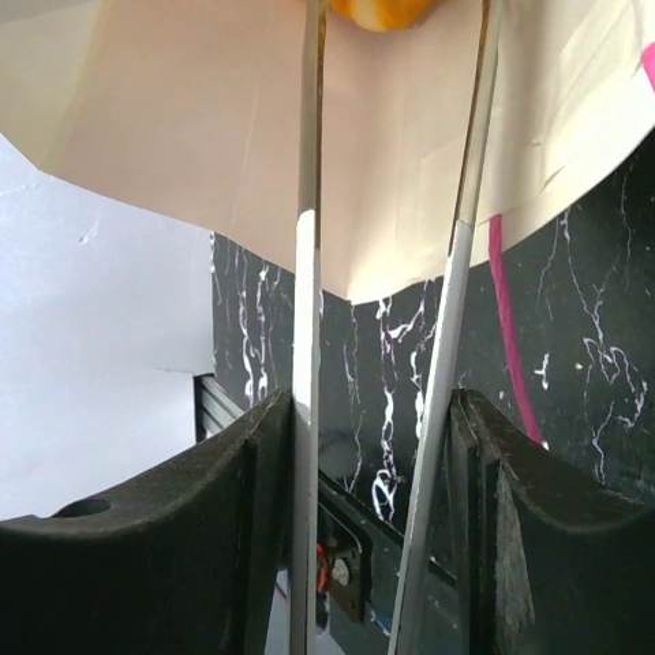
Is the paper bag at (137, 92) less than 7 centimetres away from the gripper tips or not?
no
